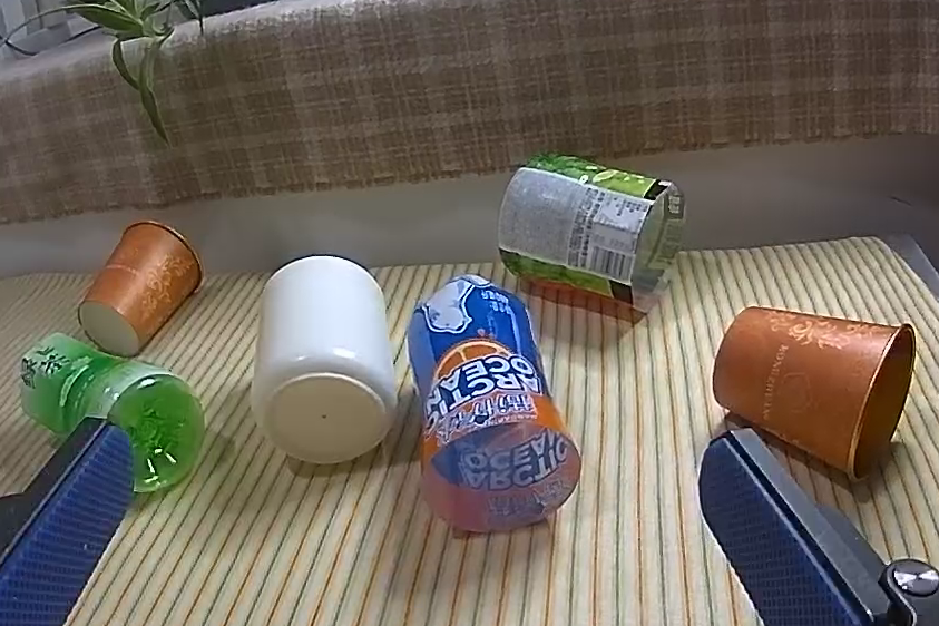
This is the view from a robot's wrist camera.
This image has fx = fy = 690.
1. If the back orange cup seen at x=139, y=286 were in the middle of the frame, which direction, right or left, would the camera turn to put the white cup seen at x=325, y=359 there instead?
right
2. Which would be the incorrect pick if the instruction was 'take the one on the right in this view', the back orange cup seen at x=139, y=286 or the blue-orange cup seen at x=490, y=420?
the back orange cup
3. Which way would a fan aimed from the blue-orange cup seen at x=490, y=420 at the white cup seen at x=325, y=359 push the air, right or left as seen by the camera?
left
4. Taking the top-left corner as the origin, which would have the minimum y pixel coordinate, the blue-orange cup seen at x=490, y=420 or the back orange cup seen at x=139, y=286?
the back orange cup
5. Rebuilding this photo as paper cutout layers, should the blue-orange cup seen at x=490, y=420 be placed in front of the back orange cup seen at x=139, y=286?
yes
